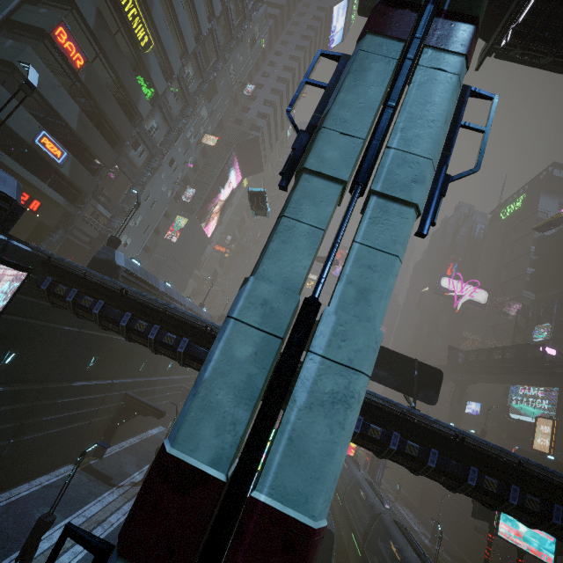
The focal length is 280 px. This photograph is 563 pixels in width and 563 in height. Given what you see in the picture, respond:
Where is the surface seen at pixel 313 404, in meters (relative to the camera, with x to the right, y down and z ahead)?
(0.41, 1.55, 3.55)

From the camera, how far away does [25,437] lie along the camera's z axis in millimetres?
14953

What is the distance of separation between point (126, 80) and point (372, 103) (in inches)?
1064

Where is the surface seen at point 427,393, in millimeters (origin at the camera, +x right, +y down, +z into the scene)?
(8049, 6163, 15469)

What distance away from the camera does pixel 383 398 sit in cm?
962

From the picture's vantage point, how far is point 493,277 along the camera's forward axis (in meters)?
78.3

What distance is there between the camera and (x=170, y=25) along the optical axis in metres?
25.8

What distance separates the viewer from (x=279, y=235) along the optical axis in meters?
4.32

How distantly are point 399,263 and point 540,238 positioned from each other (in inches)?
3008

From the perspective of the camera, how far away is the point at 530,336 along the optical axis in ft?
176

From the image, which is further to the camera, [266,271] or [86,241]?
[86,241]

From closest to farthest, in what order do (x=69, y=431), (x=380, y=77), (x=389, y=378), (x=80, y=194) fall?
1. (x=380, y=77)
2. (x=389, y=378)
3. (x=69, y=431)
4. (x=80, y=194)

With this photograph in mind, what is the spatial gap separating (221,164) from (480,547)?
2441 inches

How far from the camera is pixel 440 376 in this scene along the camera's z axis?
1572cm

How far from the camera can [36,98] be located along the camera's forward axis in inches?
720

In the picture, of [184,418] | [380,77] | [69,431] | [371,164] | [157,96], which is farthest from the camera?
[157,96]

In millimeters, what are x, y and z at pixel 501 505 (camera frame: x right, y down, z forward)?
(7345, 7462, 9383)

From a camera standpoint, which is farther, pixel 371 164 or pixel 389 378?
pixel 389 378

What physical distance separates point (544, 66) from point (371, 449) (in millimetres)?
19881

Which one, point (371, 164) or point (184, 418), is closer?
point (184, 418)

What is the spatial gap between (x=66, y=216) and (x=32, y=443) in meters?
17.5

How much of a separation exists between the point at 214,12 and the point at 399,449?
41663 millimetres

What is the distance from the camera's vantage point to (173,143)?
35.9m
